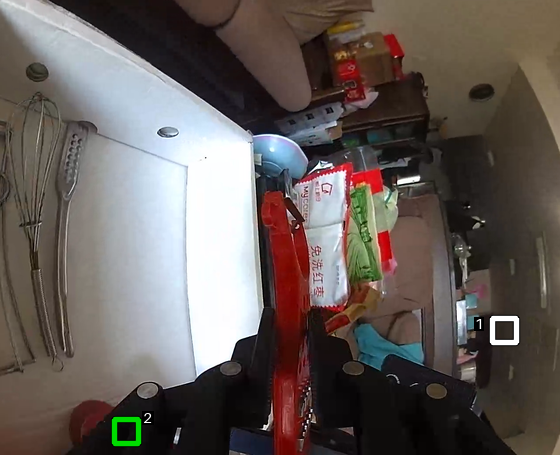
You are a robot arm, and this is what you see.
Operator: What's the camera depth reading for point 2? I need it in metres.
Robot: 0.05
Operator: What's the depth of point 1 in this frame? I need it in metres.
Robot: 2.54
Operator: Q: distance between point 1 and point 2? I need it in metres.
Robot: 4.17
